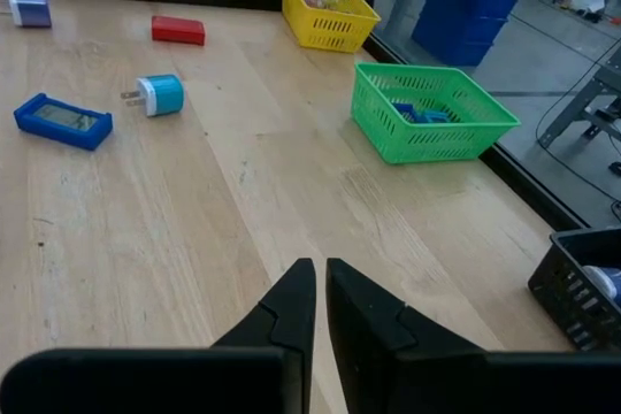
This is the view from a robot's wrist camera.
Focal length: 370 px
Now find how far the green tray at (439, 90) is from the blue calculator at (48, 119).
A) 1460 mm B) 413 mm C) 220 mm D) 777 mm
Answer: B) 413 mm
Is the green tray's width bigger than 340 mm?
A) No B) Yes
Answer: A) No
